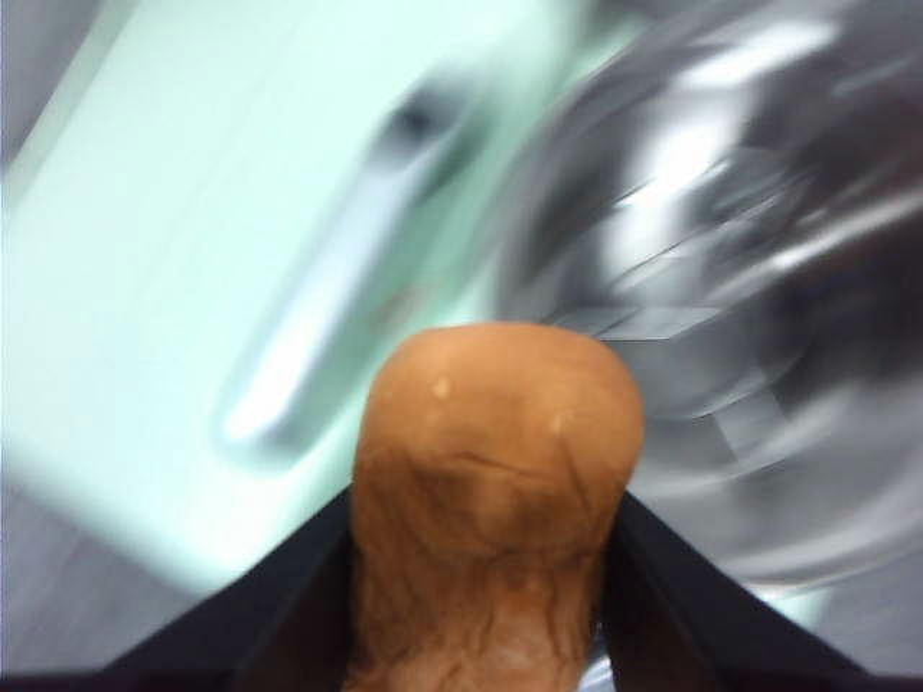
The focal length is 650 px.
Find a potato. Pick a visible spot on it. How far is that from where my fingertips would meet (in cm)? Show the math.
Where the fingertips would meet: at (478, 500), depth ≈ 12.3 cm
Potato: at (493, 492), depth ≈ 9.2 cm
Forward = object depth - fingertip depth = 9.2 - 12.3 = -3.1 cm
Right of the fingertips ≈ 0.2 cm
Down from the fingertips ≈ -0.9 cm
Distance = sqrt(forward^2 + right^2 + down^2) = sqrt((-3.1)^2 + 0.2^2 + (-0.9)^2) = 3.2 cm
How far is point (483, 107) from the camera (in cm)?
22.3
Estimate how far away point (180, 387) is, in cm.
23.3
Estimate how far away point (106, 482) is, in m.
0.235
